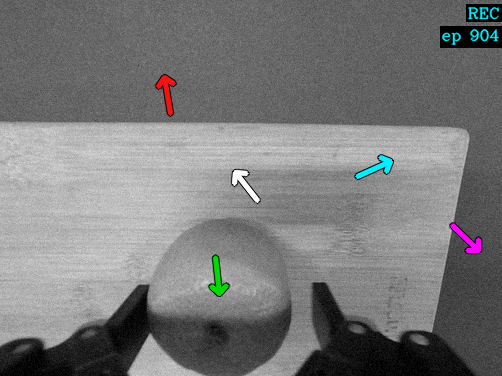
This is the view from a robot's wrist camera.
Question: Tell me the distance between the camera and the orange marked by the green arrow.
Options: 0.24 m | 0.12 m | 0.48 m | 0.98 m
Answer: 0.12 m

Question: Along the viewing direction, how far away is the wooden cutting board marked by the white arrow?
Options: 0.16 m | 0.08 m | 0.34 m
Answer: 0.16 m

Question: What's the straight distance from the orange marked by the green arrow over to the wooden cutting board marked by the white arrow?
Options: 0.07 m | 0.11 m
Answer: 0.07 m

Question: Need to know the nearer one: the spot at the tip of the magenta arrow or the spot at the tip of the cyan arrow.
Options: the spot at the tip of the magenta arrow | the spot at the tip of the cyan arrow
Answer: the spot at the tip of the cyan arrow

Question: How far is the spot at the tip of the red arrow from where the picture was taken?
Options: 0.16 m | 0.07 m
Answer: 0.16 m

